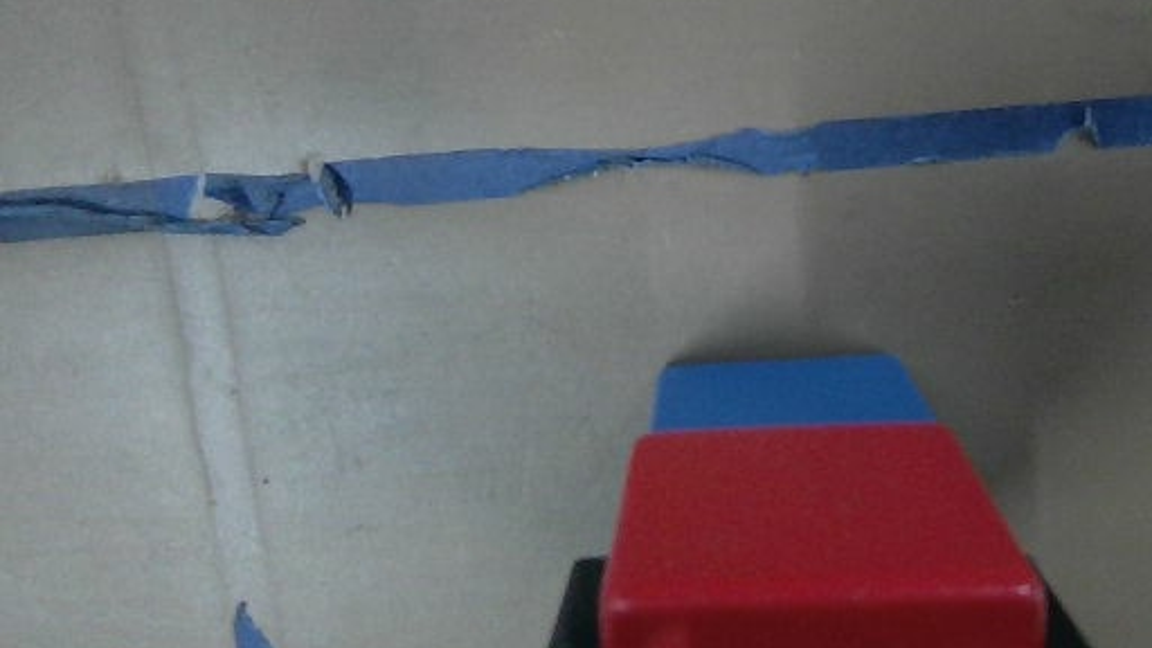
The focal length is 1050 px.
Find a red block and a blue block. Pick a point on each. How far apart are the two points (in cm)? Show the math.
Red block: at (820, 597), depth ≈ 11.6 cm
Blue block: at (786, 397), depth ≈ 19.5 cm
Gap in the image plane ≈ 1.0 cm
Depth gap = 19.5 - 11.6 = 7.9 cm
Distance = √(gap in the image plane² + depth gap²) = √(1.0² + 7.9²) = 8.0 cm
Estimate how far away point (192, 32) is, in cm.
20.2
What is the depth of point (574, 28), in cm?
20.3
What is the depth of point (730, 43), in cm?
20.4
